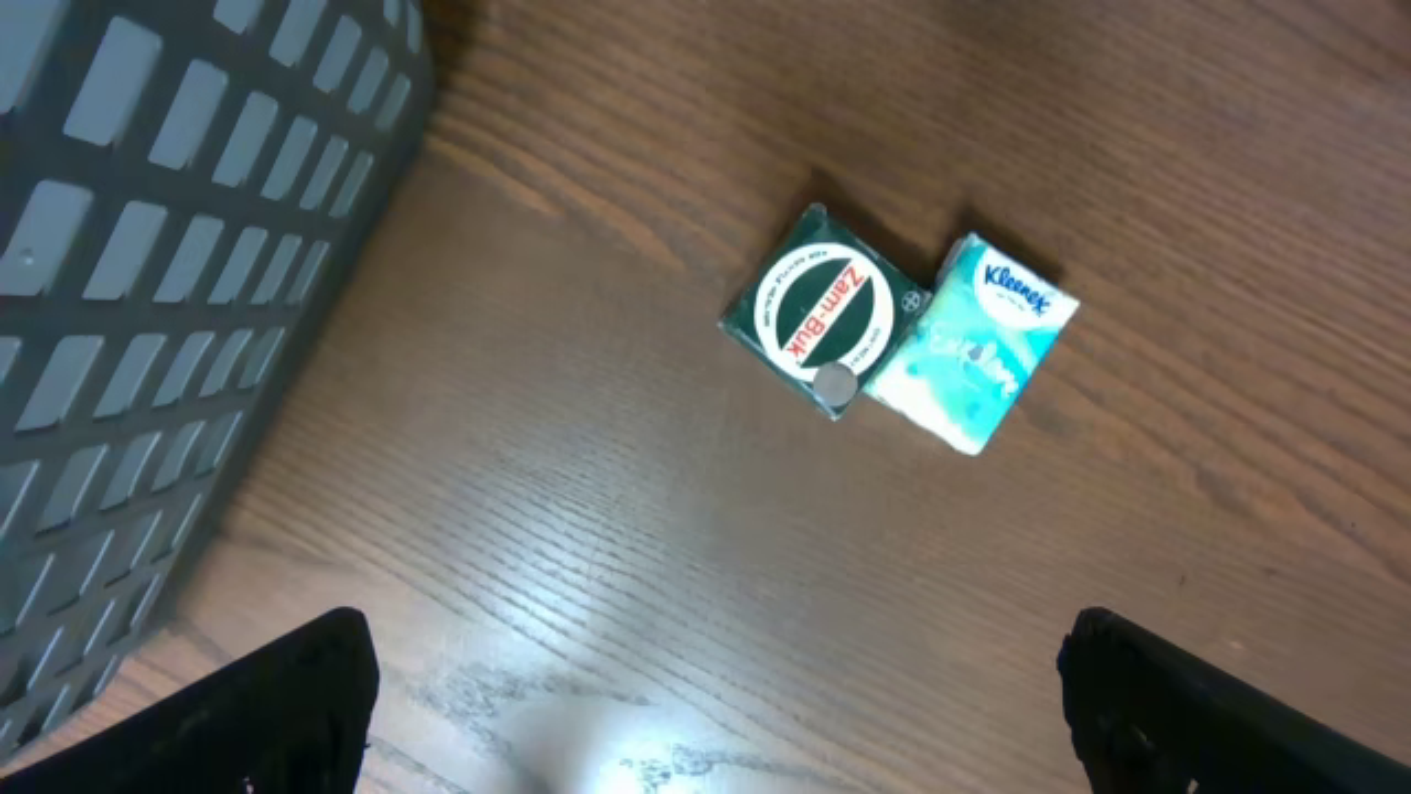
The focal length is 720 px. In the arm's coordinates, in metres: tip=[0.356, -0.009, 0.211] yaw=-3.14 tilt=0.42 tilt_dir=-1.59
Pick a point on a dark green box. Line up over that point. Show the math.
Dark green box: pixel (830, 305)
Spot straight below the gripper: (703, 459)
Gap right in the picture ~ 0.050 m
Gap up in the picture ~ 0.065 m
Picture right, in the arm's axes = (cos(yaw), sin(yaw)) = (cos(-3.14), sin(-3.14)) = (-1.000, -0.002)
Picture up, in the arm's axes = (-sin(yaw), cos(yaw)) = (0.002, -1.000)
Move = gap right * picture right + gap up * picture up = 0.050 * (-1.000, -0.002) + 0.065 * (0.002, -1.000) = (-0.050, -0.065) m
Goal = tip + move = (0.356, -0.009) + (-0.050, -0.065) = (0.306, -0.074) m
Distance to move = sqrt((-0.050)**2 + (-0.065)**2) = 0.082 m
Lined up already (within 0.02 m)? 0.082 >= 0.02, so no
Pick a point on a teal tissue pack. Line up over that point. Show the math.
Teal tissue pack: pixel (953, 378)
Spot straight below the gripper: (703, 459)
Gap right in the picture ~ 0.098 m
Gap up in the picture ~ 0.036 m
Picture right, in the arm's axes = (cos(yaw), sin(yaw)) = (cos(-3.14), sin(-3.14)) = (-1.000, -0.002)
Picture up, in the arm's axes = (-sin(yaw), cos(yaw)) = (0.002, -1.000)
Move = gap right * picture right + gap up * picture up = 0.098 * (-1.000, -0.002) + 0.036 * (0.002, -1.000) = (-0.098, -0.036) m
Goal = tip + move = (0.356, -0.009) + (-0.098, -0.036) = (0.258, -0.045) m
Distance to move = sqrt((-0.098)**2 + (-0.036)**2) = 0.104 m
Lined up already (within 0.02 m)? 0.104 >= 0.02, so no
